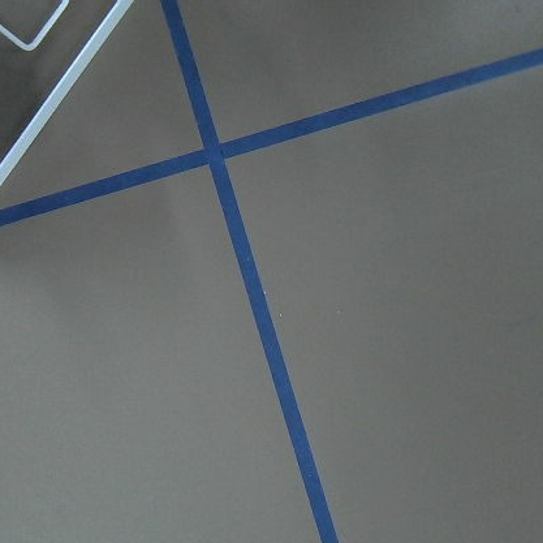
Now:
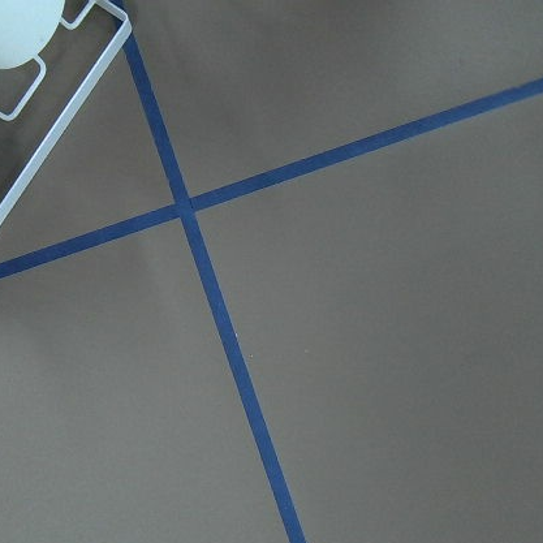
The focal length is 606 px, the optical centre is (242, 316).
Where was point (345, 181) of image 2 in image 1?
[387, 133]
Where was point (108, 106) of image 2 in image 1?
[136, 40]
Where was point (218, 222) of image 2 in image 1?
[249, 170]
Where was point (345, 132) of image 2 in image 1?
[390, 79]
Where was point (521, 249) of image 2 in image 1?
out of view
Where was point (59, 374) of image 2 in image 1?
[74, 326]
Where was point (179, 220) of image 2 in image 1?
[207, 167]
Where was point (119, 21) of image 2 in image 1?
out of view
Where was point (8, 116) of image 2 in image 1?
[28, 45]
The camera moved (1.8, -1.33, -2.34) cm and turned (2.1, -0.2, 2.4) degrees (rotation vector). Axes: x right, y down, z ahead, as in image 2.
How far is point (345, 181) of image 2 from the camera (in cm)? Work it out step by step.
Same point in image 1: (387, 133)
Lens distortion: small
Corrected for the turn = (387, 133) rotated by (-2.1, 0.2, -2.4) degrees = (380, 151)
Disparity in x = 380 - 345 = 35 px
Pixels from centre = 380 - 242 = 138 px
Depth = (focal length * move right - pixels from centre * move ahead) / disparity = (606 * 1.8 - 138 * (-2.34)) / 35 = (1090.8 - (-322.92)) / 35 = 1413.72 / 35 = 40.4 cm
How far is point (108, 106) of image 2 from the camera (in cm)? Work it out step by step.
Same point in image 1: (136, 40)
Lens distortion: small
Corrected for the turn = (136, 40) rotated by (-2.1, 0.2, -2.4) degrees = (129, 71)
Disparity in y = 71 - 106 = -35 px
Pixels from centre = 71 - 316 = -245 px
Depth = (focal length * move down - pixels from centre * move ahead) / disparity = (606 * (-1.33) - (-245) * (-2.34)) / (-35) = (-805.98 - 573.3) / (-35) = -1379.28 / (-35) = 39.4 cm
